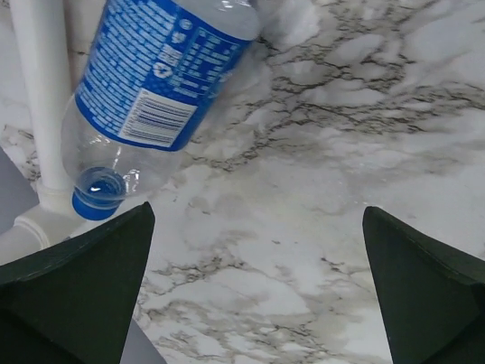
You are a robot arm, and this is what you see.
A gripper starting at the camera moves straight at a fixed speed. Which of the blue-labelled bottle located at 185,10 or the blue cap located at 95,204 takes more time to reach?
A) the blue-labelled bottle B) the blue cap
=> B
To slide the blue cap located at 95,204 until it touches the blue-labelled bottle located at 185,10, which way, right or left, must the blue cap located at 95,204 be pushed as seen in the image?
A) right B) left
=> A
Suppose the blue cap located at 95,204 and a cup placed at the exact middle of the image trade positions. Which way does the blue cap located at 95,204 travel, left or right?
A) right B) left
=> A
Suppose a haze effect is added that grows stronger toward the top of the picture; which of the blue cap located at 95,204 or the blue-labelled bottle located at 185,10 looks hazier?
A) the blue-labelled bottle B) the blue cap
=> A
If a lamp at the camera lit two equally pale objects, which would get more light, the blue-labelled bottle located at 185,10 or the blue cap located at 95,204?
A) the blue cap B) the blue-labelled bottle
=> B
